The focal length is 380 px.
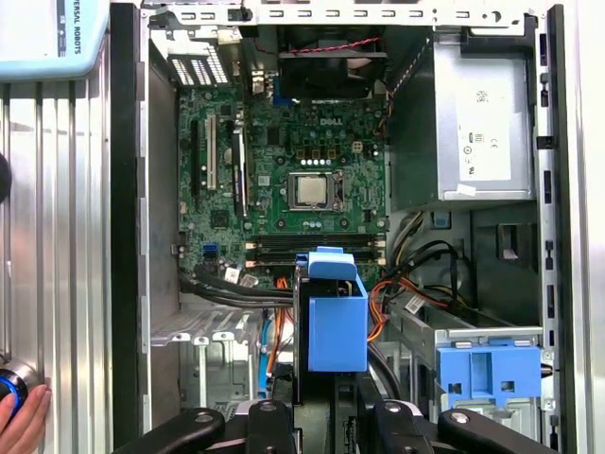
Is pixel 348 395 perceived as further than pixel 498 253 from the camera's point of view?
No

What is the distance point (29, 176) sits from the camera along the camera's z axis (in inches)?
17.75

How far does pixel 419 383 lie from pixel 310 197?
0.737 ft

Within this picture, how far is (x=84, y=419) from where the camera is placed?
0.449 m

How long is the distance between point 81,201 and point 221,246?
7.25 inches

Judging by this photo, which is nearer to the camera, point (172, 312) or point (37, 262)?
point (172, 312)

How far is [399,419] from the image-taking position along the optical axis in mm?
101

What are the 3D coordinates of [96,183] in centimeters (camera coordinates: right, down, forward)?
(-25.2, -5.8, 45.4)

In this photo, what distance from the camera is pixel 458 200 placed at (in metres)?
0.305

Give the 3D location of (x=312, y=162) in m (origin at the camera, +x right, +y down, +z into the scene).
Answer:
(0.011, -0.082, 0.440)

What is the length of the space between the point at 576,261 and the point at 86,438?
55.1 cm

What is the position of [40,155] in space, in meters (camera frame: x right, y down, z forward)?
(-0.321, -0.093, 0.452)

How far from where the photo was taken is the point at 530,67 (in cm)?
30.3

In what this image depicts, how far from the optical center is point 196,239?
1.431 feet

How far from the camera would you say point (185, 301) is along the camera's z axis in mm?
443

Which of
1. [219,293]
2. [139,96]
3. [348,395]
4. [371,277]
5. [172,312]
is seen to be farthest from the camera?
[371,277]

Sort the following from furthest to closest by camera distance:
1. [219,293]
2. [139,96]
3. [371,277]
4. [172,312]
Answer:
[371,277] > [172,312] > [219,293] > [139,96]

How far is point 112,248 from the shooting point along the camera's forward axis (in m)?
0.281

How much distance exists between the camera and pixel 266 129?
44.2cm

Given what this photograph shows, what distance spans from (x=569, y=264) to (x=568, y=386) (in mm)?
97

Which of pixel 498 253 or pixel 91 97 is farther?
pixel 91 97

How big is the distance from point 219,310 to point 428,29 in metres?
0.347

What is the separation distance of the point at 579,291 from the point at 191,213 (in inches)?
15.09
